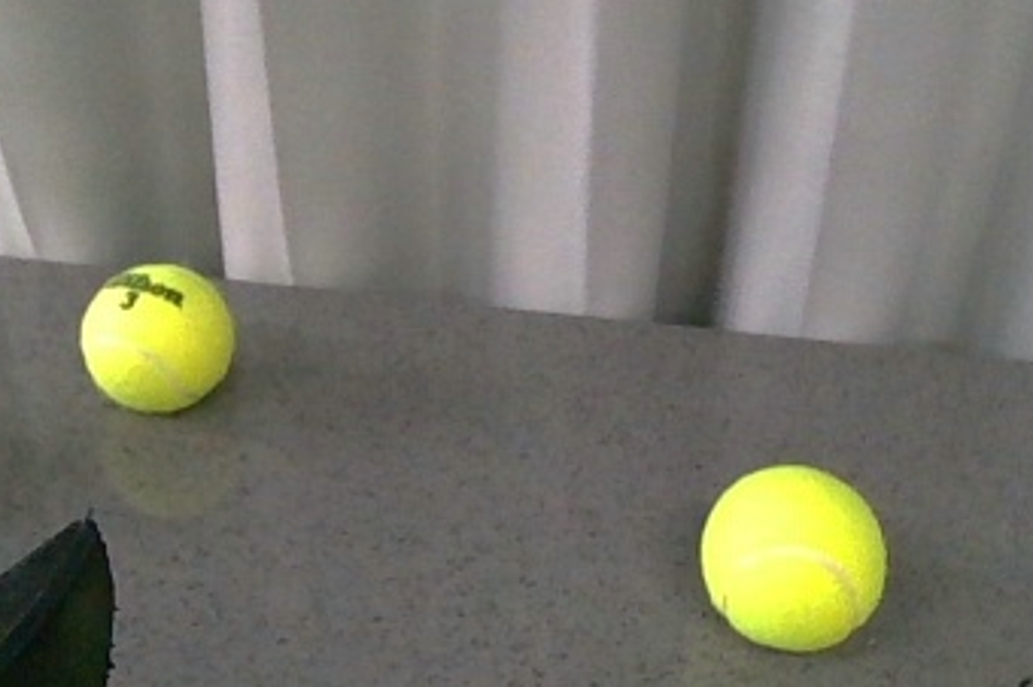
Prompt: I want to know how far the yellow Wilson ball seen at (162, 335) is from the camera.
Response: The depth is 21.6 in.

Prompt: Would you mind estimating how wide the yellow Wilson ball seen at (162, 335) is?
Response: 2.7 in, roughly.

